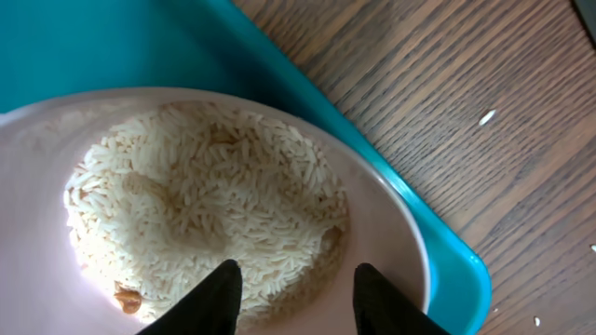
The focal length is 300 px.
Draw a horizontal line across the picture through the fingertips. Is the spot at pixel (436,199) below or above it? above
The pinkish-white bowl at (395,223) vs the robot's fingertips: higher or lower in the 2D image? higher
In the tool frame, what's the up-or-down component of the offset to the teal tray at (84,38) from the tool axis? 6.8 cm up
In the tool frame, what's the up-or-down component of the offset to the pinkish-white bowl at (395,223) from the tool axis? 1.6 cm up
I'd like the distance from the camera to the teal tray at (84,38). 8.7 cm
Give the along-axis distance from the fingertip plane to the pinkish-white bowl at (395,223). 0.6 cm
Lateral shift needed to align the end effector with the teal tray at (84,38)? 6.1 cm to the left
